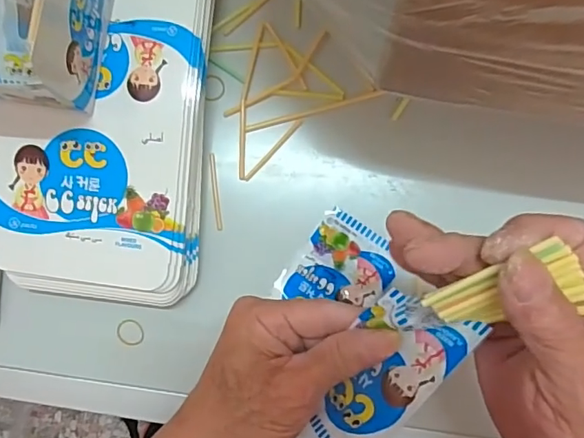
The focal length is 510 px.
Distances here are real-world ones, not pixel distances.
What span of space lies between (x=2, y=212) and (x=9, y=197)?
0.01 metres

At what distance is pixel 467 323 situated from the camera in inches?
10.26

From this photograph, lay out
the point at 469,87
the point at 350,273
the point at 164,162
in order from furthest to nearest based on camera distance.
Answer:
the point at 350,273 → the point at 164,162 → the point at 469,87

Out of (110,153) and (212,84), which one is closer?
(110,153)

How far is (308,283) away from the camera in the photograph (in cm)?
38.8

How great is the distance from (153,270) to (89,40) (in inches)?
6.20

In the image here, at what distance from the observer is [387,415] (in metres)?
0.27

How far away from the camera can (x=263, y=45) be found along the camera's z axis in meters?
0.40

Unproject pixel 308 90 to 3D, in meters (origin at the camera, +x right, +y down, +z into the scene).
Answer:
(0.011, -0.098, 0.404)

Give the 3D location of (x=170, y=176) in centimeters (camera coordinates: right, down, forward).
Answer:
(-8.5, -2.9, 34.8)

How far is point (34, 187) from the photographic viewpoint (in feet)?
1.15

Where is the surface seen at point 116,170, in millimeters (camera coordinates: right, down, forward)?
(-124, -34, 347)

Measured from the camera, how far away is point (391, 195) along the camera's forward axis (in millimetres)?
399

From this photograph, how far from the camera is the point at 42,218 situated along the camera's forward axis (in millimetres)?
350

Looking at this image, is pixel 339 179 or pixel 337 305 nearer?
pixel 337 305

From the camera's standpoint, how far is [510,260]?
222mm

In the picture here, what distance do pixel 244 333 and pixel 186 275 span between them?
11.0cm

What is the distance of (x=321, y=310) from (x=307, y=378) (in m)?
0.04

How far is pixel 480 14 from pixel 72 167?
0.866ft

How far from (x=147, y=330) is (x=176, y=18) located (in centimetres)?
29.8

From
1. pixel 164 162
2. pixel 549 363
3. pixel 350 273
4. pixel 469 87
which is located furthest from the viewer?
pixel 350 273

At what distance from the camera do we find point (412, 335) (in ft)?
0.90

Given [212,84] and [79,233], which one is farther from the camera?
[212,84]
